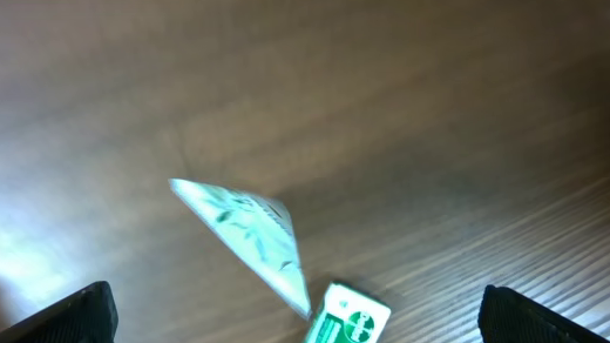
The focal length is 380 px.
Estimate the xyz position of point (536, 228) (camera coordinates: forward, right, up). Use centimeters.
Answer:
(37.9, 23.2, -5.7)

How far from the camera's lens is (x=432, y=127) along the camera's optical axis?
0.383 m

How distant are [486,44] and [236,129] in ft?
0.903

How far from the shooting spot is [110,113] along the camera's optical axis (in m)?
0.365

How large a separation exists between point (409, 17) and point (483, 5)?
83 mm

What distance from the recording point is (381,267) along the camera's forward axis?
36.6cm

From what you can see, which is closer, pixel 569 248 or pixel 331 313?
pixel 331 313

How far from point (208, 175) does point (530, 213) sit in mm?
322

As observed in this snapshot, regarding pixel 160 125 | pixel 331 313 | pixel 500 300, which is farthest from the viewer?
pixel 160 125

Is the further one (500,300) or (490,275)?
(490,275)

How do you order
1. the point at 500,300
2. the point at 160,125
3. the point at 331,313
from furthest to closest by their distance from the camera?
the point at 160,125
the point at 331,313
the point at 500,300

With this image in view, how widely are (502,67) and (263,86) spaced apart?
9.86 inches

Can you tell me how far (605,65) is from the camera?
400 mm

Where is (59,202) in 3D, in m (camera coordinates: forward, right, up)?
(0.354, -0.229, -0.029)

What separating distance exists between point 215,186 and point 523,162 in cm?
31.0

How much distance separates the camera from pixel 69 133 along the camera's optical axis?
0.361 metres

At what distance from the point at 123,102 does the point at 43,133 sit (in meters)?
0.079

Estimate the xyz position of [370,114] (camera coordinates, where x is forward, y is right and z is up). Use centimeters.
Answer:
(38.0, 6.5, 5.7)

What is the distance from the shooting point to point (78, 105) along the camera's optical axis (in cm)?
36.3

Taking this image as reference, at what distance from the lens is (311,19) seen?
1.265ft

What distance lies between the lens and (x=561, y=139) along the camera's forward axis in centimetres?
38.9

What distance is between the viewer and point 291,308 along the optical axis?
1.174 ft
